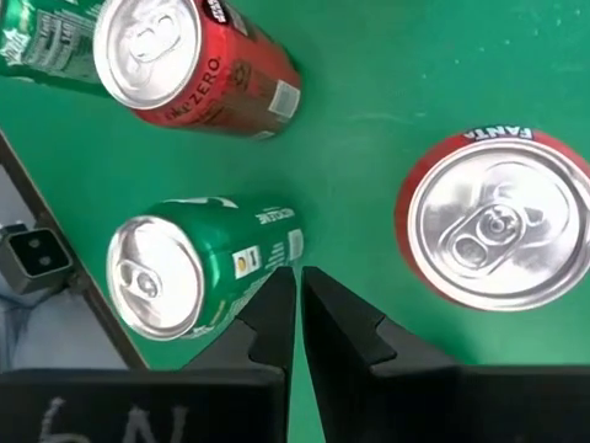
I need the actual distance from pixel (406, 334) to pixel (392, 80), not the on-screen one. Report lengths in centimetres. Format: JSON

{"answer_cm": 21.2}

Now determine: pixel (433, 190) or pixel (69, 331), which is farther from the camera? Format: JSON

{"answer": "pixel (69, 331)"}

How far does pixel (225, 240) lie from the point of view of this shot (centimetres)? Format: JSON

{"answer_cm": 17.8}

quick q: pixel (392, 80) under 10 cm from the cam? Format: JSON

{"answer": false}

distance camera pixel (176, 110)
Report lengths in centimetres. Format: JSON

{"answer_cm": 16.7}

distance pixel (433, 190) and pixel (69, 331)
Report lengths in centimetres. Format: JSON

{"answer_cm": 64.4}

